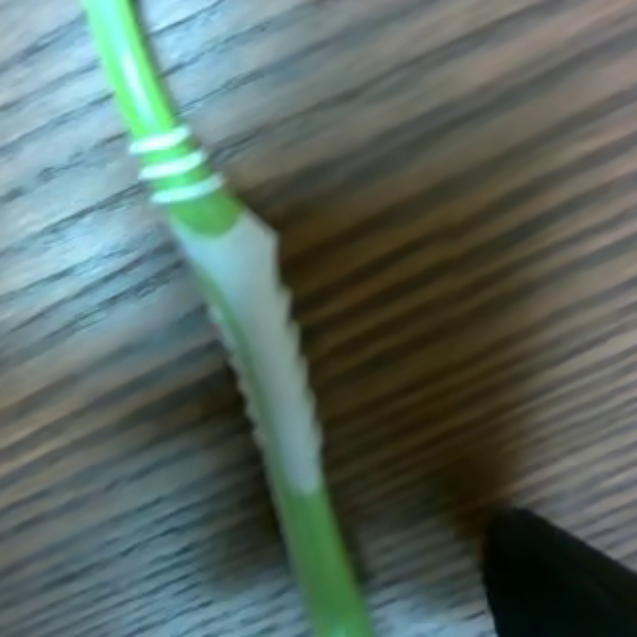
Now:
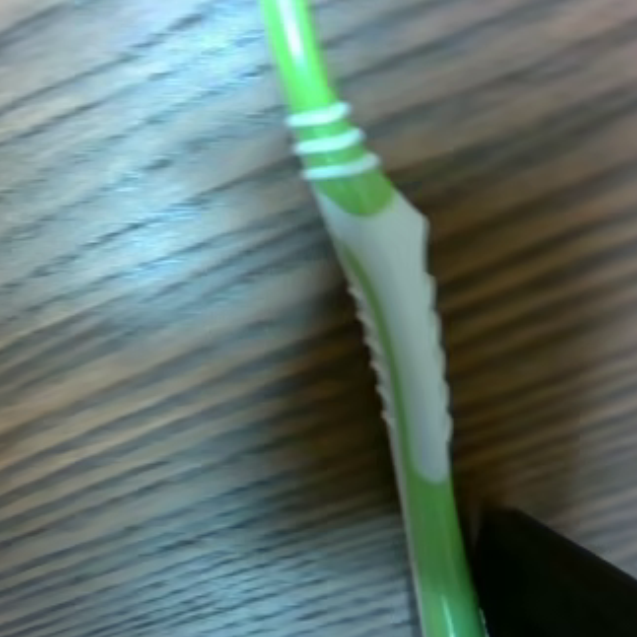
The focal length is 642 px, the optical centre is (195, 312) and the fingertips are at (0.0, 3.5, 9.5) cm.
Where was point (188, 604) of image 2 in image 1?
[142, 611]
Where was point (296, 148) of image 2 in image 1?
[141, 174]
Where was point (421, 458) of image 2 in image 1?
[291, 472]
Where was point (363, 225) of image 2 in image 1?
[214, 246]
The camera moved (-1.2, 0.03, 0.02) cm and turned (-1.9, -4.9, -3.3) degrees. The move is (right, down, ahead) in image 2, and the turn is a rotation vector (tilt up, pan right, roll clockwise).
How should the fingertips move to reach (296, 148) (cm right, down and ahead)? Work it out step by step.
Same point in image 1: (141, 174)
Lens distortion: small
Without the rotation = (141, 174) rotated by (1.9, 4.9, 3.3) degrees = (204, 151)
Disparity in x = 204 - 296 = -92 px
Pixels from centre = 204 - 195 = 9 px
Depth = (focal length · move right - pixels from centre · move ahead) / disparity = (642 · (-1.2) - 9 · 0.02) / (-92) = (-770.4 - 0.18) / (-92) = -770.58 / (-92) = 8.4 cm
Right of the camera = (x - centre x) · depth / focal length = (296 - 195) · 8.4 / 642 = 1.3 cm
Down from the camera = (y - centre y) · depth / focal length = (148 - 312) · 8.4 / 642 = -2.1 cm
From the fingertips = (right, down, depth) - fingertips = (1.3, -2.1, 8.4) - (0.0, 3.5, 9.5) = (1.3, -5.6, -1.1) cm
Between the fingers? no
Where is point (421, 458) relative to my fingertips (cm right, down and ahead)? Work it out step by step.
Same point in image 1: (291, 472)
Lens distortion: small
Without the rotation = (291, 472) rotated by (1.9, 4.9, 3.3) degrees = (338, 459)
Disparity in x = 338 - 421 = -83 px
Pixels from centre = 338 - 195 = 143 px
Depth = (focal length · move right - pixels from centre · move ahead) / disparity = (642 · (-1.2) - 143 · 0.02) / (-83) = (-770.4 - 2.86) / (-83) = -773.26 / (-83) = 9.3 cm
Right of the camera = (x - centre x) · depth / focal length = (421 - 195) · 9.3 / 642 = 3.3 cm
Down from the camera = (y - centre y) · depth / focal length = (458 - 312) · 9.3 / 642 = 2.1 cm
From the fingertips = (right, down, depth) - fingertips = (3.3, 2.1, 9.3) - (0.0, 3.5, 9.5) = (3.3, -1.4, -0.2) cm
Between the fingers? maybe
